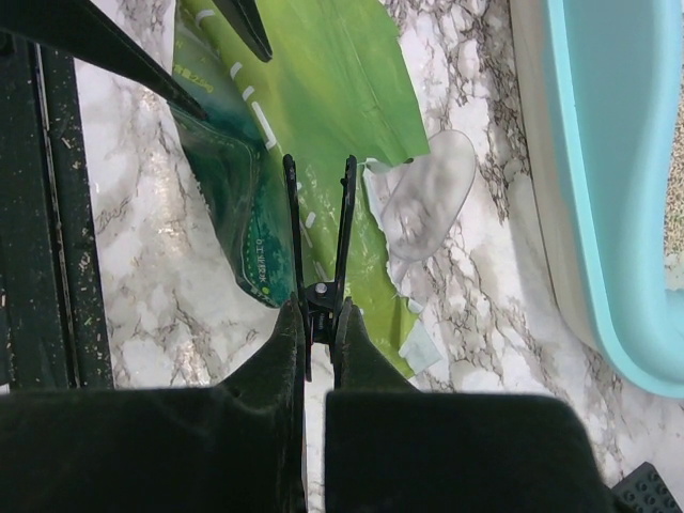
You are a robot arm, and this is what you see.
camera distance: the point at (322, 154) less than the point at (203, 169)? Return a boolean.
True
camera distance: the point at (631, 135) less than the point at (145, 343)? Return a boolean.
True
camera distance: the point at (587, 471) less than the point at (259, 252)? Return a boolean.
True
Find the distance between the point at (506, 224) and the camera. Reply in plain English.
41.4 centimeters, roughly.
